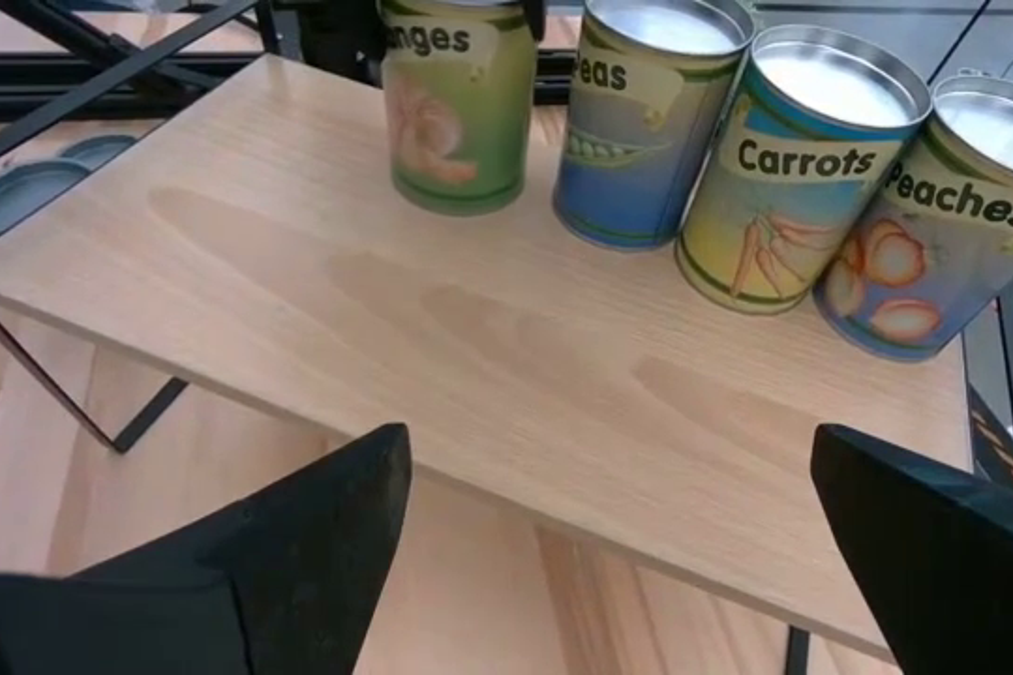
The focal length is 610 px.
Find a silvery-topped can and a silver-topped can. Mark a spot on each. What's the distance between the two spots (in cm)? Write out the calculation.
Silvery-topped can: at (458, 66), depth: about 23.1 cm
Silver-topped can: at (833, 102), depth: about 20.8 cm
Gap across the image: about 13.5 cm
Depth gap = 23.1 - 20.8 = 2.3 cm
Straight-line distance = sqrt(gap across the image^2 + depth gap^2) = sqrt(13.5^2 + 2.3^2) = 13.7 cm
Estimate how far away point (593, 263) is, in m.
0.281
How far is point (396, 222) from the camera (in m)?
0.281
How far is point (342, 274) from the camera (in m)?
0.258
